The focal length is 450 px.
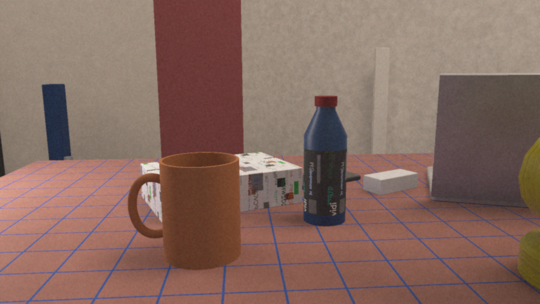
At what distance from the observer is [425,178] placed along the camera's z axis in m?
0.849

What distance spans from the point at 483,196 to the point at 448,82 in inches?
7.32

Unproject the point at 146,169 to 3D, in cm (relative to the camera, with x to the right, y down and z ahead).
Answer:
(-19.1, 2.7, 68.8)

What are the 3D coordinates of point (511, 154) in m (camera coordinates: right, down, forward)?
(0.349, 0.003, 0.643)

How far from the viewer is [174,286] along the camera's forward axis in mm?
434

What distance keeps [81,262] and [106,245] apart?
0.160 ft

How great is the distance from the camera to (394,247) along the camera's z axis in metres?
0.524

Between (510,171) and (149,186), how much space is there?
1.757 feet

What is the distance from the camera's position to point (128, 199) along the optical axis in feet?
1.601

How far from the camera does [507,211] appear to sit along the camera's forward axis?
0.653 metres

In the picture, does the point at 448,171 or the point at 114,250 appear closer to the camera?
the point at 114,250

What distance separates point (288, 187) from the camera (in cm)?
68.7

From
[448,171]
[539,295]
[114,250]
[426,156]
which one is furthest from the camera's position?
[426,156]

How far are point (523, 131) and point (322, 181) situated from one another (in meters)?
0.298

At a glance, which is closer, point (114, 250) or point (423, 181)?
point (114, 250)

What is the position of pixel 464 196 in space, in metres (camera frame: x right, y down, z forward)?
(0.300, 0.069, 0.688)

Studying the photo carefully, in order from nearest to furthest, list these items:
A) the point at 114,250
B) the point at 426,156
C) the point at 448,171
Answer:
the point at 114,250
the point at 448,171
the point at 426,156

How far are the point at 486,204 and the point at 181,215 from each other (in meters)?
0.476

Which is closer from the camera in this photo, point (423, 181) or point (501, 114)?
point (501, 114)

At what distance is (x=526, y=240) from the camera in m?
0.449

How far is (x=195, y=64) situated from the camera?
228.2 centimetres

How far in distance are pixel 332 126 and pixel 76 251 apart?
0.345 m

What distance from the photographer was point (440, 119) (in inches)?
25.76
